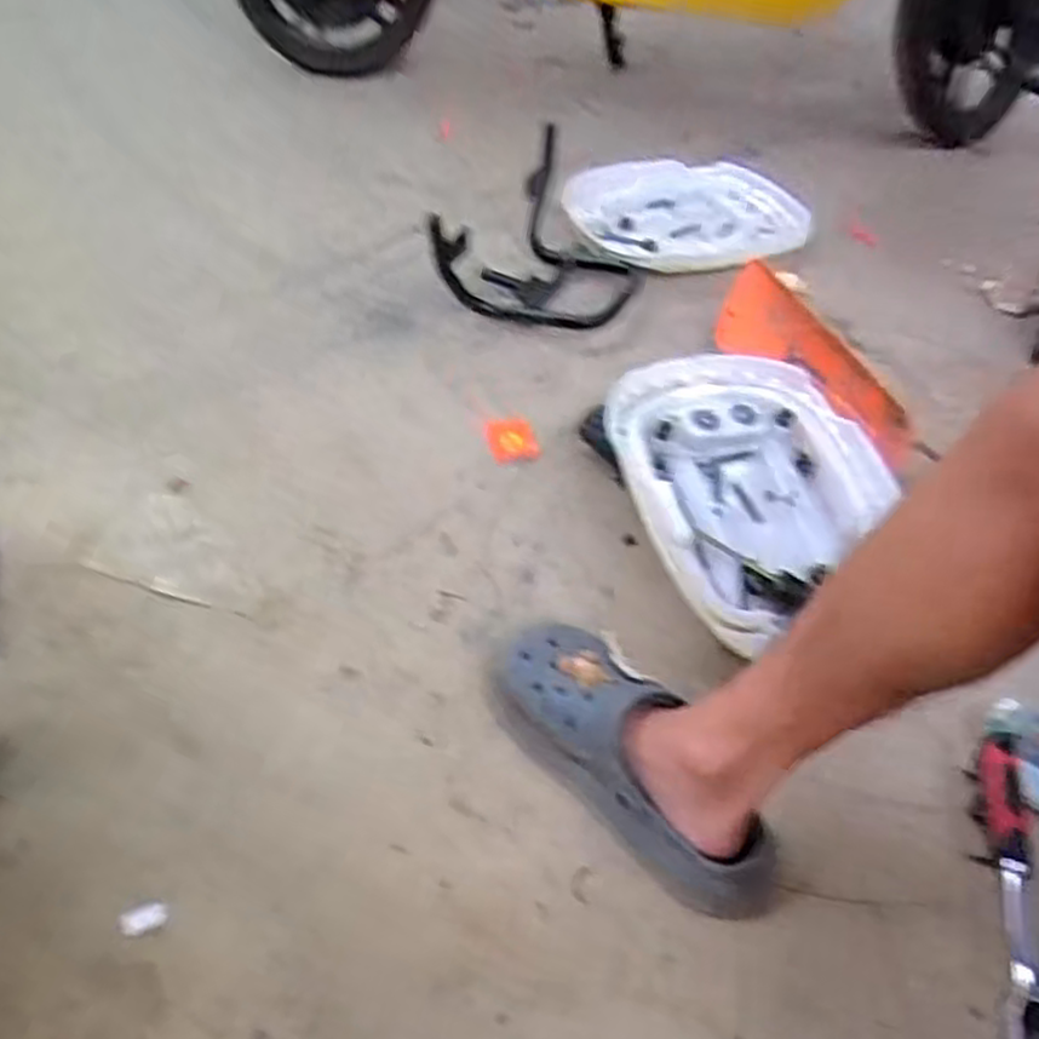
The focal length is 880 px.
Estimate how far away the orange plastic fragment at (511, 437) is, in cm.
100.2
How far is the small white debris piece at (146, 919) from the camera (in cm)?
61.8
